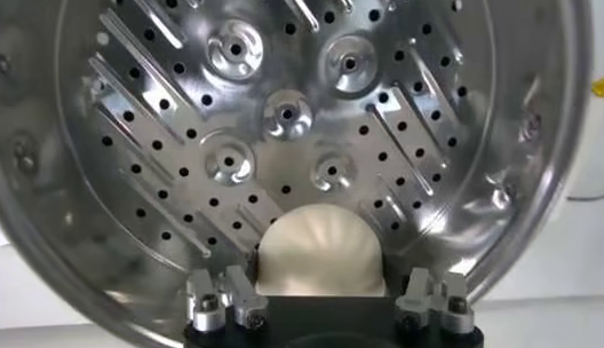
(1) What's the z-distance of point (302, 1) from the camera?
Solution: I'd estimate 0.223 meters.
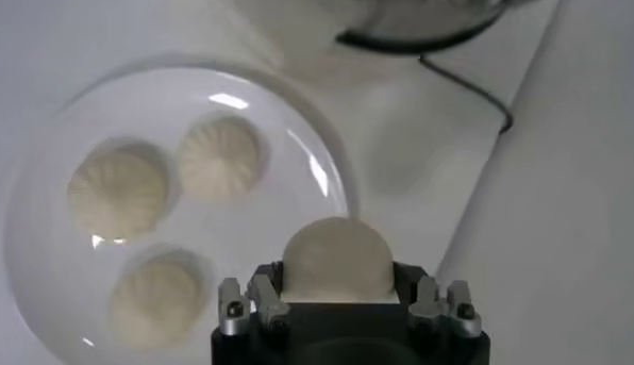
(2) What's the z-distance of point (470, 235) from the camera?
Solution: I'd estimate 0.441 meters.
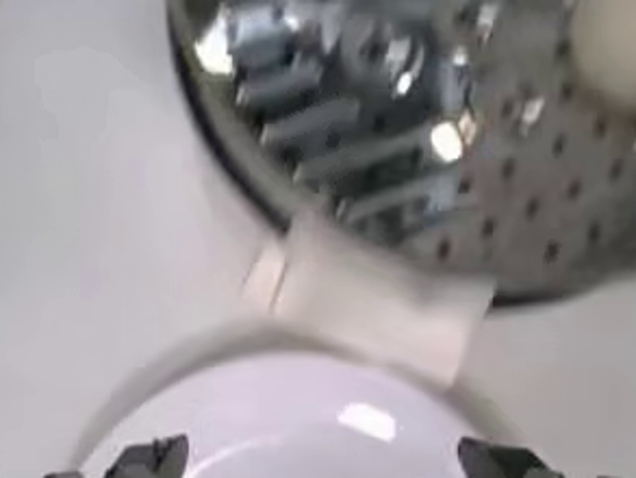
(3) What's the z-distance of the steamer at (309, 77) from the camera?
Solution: I'd estimate 0.354 meters.
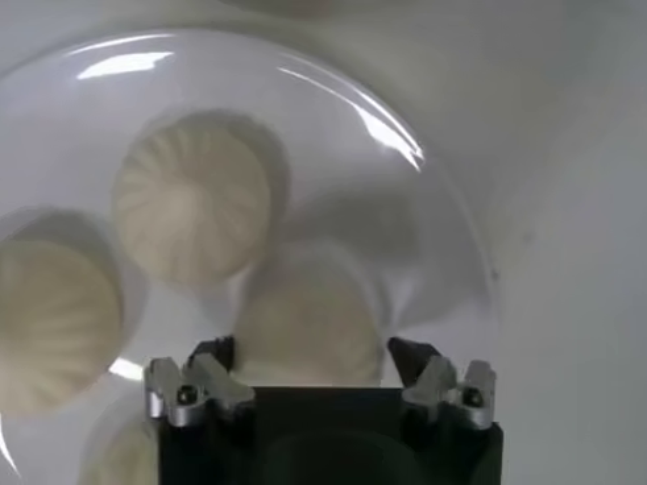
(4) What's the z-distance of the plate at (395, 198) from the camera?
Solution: I'd estimate 0.248 meters.
